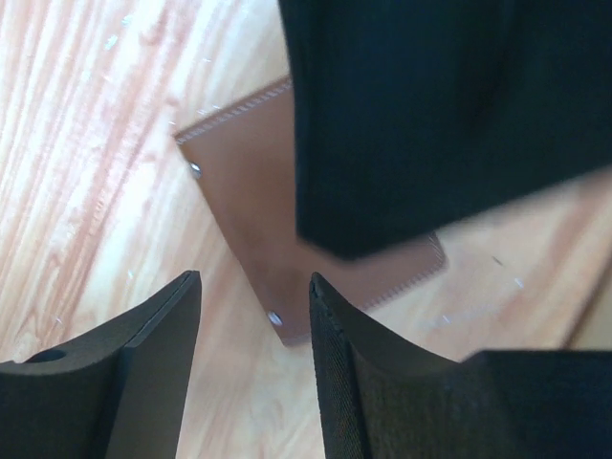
The depth of the spot at (296, 396) is 207 mm.
Measured from the camera, the spot at (162, 302) is 106 mm away.
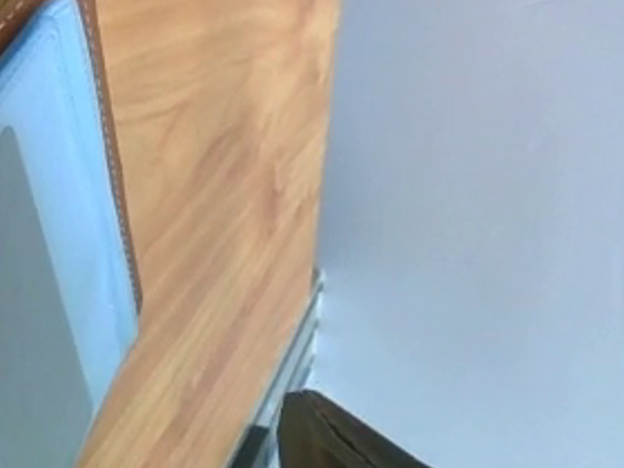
The depth of the spot at (607, 368) is 717 mm.
Measured from the camera, the spot at (420, 355) is 738 mm away.
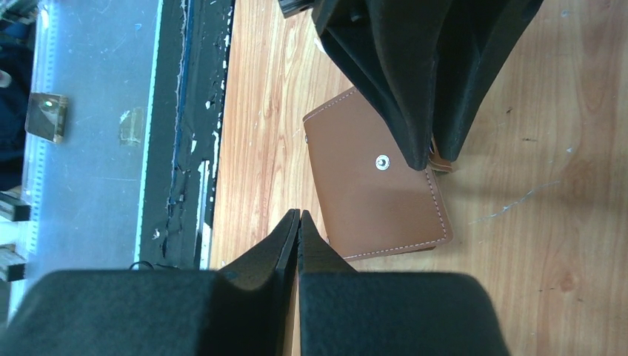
The depth of the spot at (574, 54) is 156 mm.
Measured from the camera, the spot at (609, 297) is 144 mm away.
